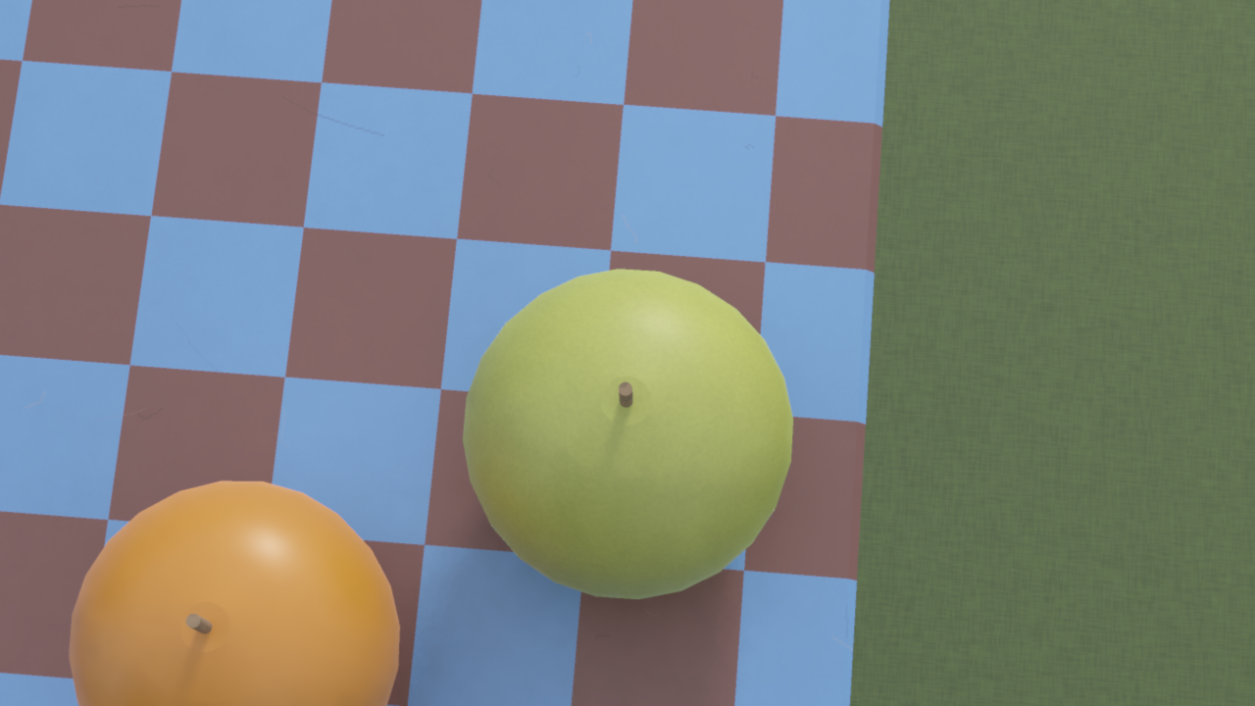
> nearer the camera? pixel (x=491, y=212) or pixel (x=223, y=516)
Pretty sure it's pixel (x=223, y=516).
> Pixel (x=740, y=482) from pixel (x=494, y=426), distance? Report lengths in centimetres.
roughly 4.7 centimeters
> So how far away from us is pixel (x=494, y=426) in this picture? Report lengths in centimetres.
It's about 39.0 centimeters away.
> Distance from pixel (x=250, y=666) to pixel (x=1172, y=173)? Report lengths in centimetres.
That's roughly 109.3 centimeters.
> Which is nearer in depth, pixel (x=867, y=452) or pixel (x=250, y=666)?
Pixel (x=250, y=666) is nearer the lens.
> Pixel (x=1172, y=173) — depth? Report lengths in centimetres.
I'd say 136.6 centimeters.
